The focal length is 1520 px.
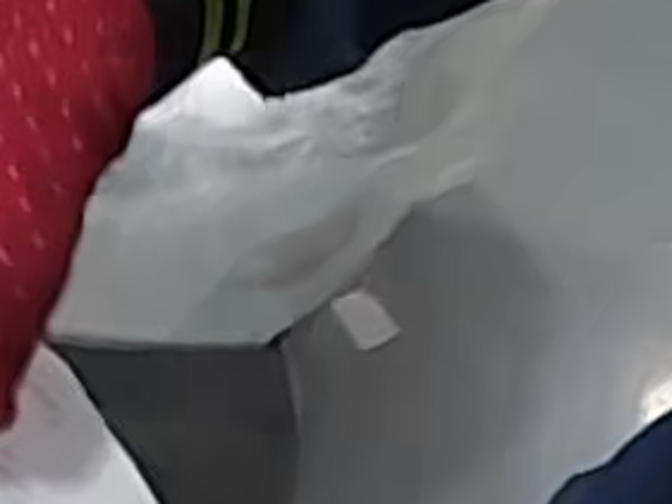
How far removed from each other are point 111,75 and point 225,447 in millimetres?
847

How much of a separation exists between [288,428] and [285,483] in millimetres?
84

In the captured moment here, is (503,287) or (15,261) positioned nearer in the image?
(15,261)

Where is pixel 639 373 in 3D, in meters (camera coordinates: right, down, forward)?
(0.281, 0.112, 1.426)

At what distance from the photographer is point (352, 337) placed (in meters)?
1.38

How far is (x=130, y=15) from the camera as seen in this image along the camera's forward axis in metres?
0.27

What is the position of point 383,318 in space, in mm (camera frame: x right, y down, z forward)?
(43, 60, 1386)

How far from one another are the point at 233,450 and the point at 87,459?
0.82 meters

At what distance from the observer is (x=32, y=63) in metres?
0.26

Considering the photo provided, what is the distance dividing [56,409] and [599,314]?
3.833 feet

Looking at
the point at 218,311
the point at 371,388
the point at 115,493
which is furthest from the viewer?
the point at 371,388

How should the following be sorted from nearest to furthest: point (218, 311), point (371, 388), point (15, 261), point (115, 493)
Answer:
point (15, 261) → point (115, 493) → point (218, 311) → point (371, 388)

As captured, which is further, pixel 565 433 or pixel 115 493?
pixel 565 433

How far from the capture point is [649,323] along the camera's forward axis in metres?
1.42

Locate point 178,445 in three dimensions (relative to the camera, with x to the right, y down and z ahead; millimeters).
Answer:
(-112, 137, 1084)

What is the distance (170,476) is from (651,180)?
1.792 ft

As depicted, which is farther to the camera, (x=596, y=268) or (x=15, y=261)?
(x=596, y=268)

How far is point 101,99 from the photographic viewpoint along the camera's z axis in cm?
26.1

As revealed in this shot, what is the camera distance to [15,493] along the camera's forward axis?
0.880 feet

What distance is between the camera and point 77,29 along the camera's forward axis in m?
0.26

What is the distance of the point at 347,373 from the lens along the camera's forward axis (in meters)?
1.39

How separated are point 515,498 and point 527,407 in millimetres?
83

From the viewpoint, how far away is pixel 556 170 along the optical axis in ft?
4.51
